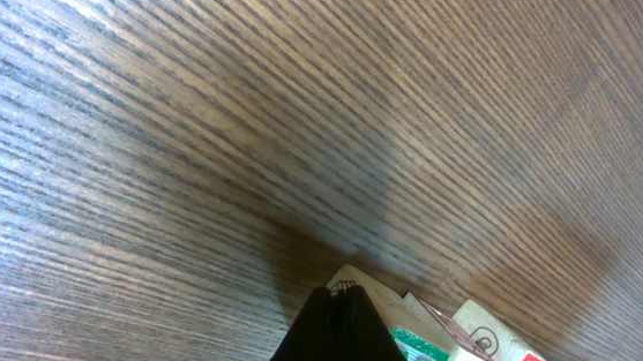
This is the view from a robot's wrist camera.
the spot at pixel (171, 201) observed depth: 0.096 m
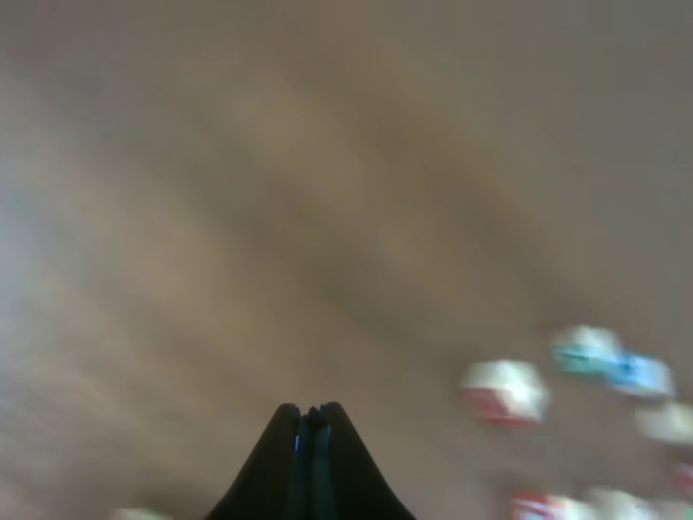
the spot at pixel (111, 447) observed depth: 0.187 m
